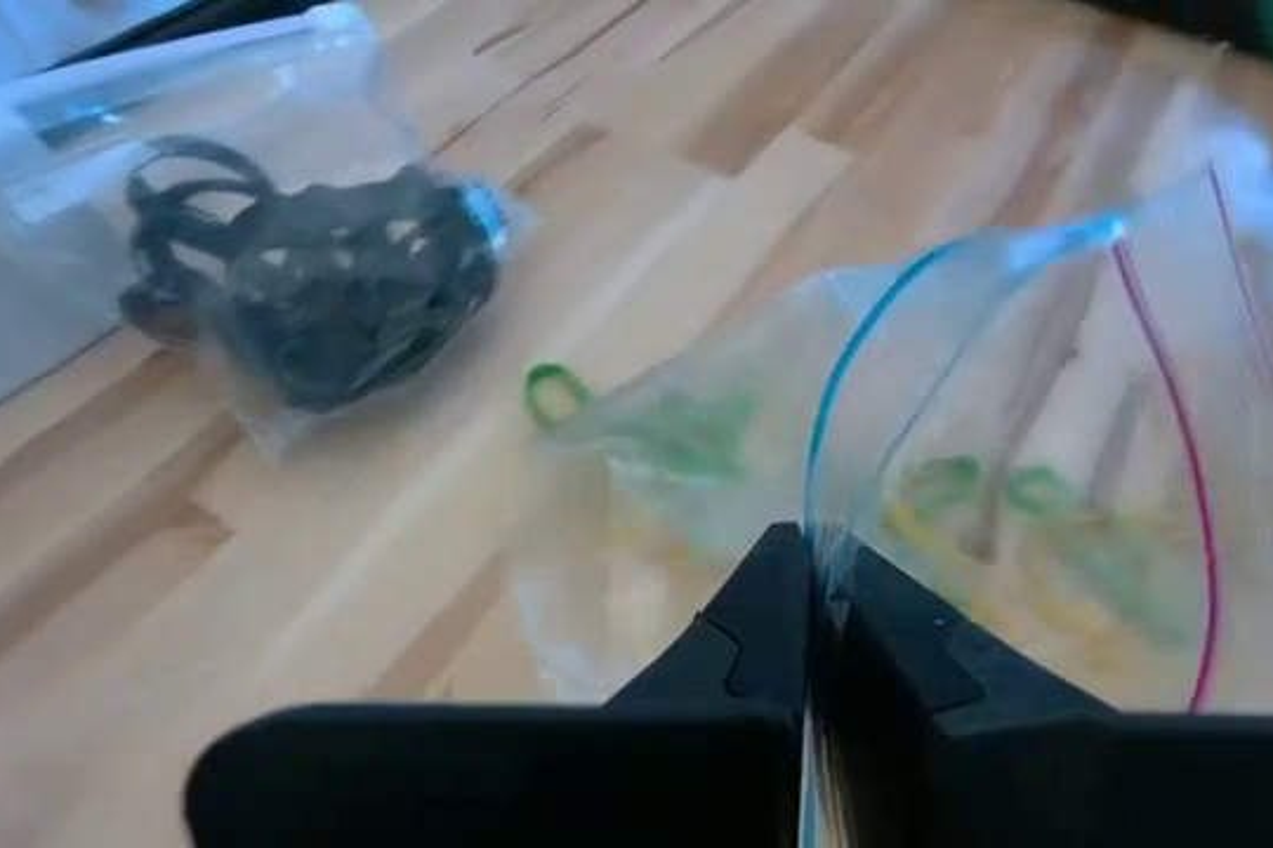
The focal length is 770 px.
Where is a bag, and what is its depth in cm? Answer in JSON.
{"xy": [317, 250], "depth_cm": 25.0}
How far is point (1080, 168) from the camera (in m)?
0.38
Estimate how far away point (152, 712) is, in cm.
21.8
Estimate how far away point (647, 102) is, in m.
0.39
